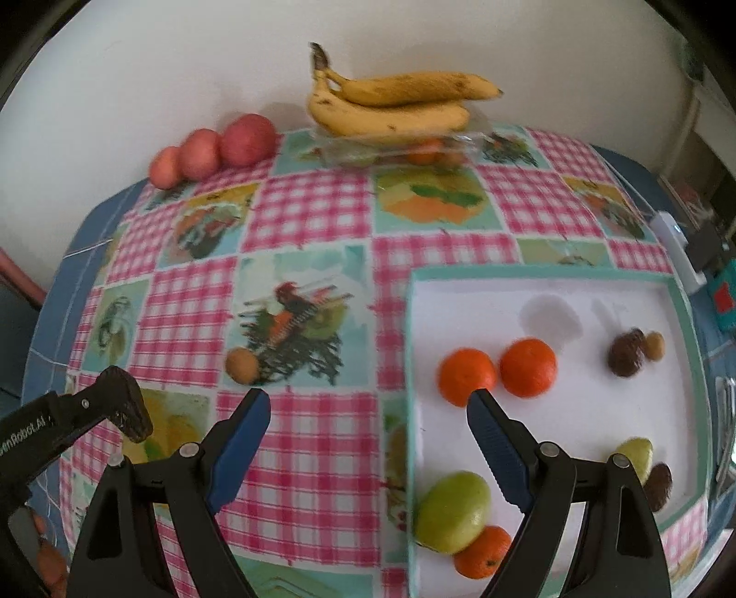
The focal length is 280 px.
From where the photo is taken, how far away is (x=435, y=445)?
15.8cm

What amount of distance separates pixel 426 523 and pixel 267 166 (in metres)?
0.39

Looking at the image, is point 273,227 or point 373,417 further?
point 273,227

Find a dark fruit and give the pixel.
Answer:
[625,354]

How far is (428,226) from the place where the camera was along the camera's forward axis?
0.23m

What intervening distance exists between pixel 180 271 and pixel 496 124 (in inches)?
18.17

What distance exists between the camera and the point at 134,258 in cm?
26.8

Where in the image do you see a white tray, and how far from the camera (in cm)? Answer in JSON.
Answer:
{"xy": [542, 287], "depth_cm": 19.2}

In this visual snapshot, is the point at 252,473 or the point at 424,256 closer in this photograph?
the point at 252,473

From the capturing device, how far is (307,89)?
0.30 meters

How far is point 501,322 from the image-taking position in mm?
187

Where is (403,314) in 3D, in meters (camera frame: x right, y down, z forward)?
(0.027, -0.001, 0.203)

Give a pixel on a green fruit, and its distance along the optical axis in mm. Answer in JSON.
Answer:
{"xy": [453, 509], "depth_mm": 112}

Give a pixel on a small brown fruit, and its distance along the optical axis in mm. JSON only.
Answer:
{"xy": [243, 364], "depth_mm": 176}

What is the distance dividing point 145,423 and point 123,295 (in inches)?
8.28

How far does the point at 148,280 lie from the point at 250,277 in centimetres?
14.7

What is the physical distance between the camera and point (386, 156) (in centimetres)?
26.6

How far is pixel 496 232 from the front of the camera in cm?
21.9

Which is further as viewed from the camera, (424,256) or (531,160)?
(531,160)

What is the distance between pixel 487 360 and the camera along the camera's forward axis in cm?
15.0

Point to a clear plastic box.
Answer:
(405, 149)

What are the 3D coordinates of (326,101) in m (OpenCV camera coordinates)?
(-0.039, -0.209, 0.214)
